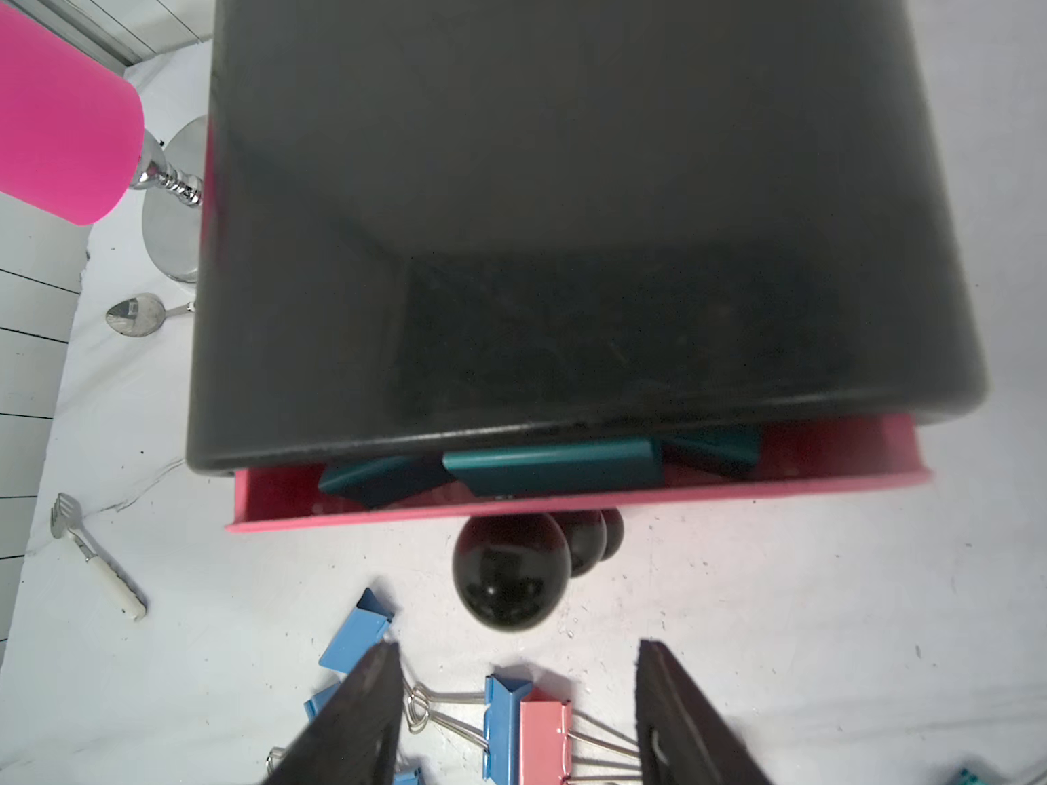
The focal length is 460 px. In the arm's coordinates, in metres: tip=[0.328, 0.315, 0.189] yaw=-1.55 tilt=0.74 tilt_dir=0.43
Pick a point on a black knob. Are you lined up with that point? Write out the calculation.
Black knob: at (509, 568)
Where the gripper would land, going straight down: (627, 570)
Error right in the image ≈ -0.007 m
Error up in the image ≈ 0.017 m
Image right, in the arm's axes = (cos(yaw), sin(yaw)) = (cos(-1.55), sin(-1.55)) = (0.021, -1.000)
Image up, in the arm's axes = (-sin(yaw), cos(yaw)) = (1.000, 0.021)
Move = error right × image right + error up × image up = -0.007 × (0.021, -1.000) + 0.017 × (1.000, 0.021) = (0.017, 0.007) m
Target = tip + move = (0.328, 0.315) + (0.017, 0.007) = (0.345, 0.322) m
Length of the move = √(0.017² + 0.007²) = 0.018 m
Lined up (within 0.02 m)? 0.018 < 0.02, so yes
